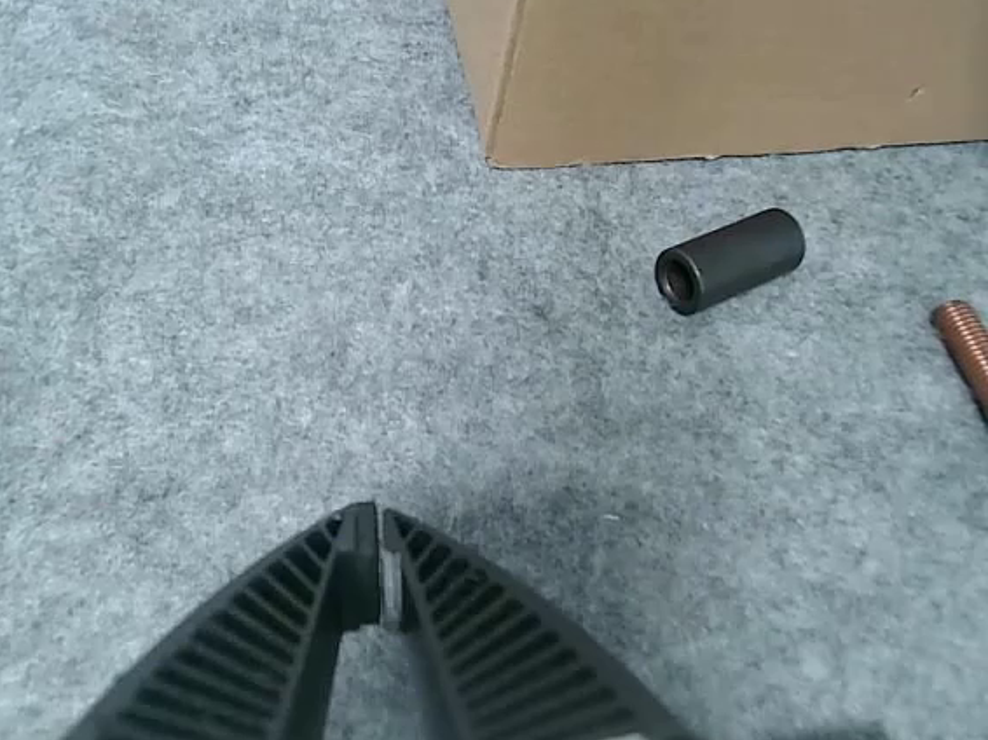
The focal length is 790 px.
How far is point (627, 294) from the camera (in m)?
0.210
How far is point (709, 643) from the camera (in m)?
0.173
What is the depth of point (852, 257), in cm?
22.2
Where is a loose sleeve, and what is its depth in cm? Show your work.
Location: (730, 260)
Edge pixels: (718, 230), (743, 291)
Apparent span = sqrt((743 - 718)^2 + (291 - 230)^2) = 66 px
Real span: about 1.7 cm
Distance from the camera = focal length * real span / apparent span = 790 * 1.7 / 66 = 20.3 cm
